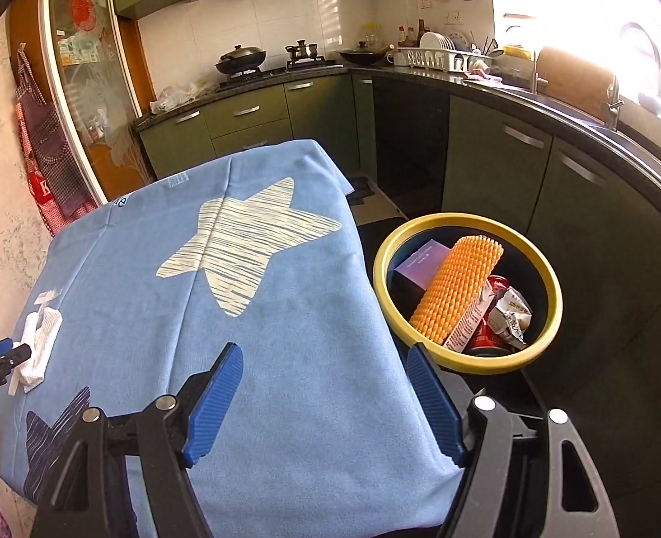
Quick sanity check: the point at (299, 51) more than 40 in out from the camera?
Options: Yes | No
Yes
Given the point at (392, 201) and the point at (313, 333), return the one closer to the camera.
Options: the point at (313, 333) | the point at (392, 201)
the point at (313, 333)
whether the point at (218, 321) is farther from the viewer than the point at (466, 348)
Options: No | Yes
No
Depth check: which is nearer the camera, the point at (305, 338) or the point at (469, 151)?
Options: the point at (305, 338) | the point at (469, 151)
the point at (305, 338)
